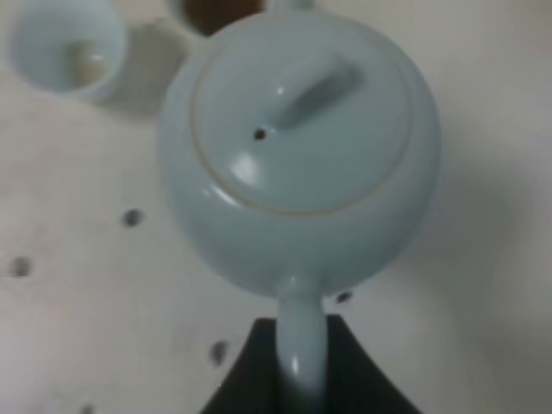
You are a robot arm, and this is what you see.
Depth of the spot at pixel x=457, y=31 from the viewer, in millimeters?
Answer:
Looks like 291 millimeters.
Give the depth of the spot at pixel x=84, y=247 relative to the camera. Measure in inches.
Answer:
It's 11 inches away.
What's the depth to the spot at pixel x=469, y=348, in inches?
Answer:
Estimated at 10 inches.
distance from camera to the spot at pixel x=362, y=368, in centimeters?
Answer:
It's about 9 centimeters away.
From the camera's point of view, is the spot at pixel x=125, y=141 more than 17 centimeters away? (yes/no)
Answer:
yes
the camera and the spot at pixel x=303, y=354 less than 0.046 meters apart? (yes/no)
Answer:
no
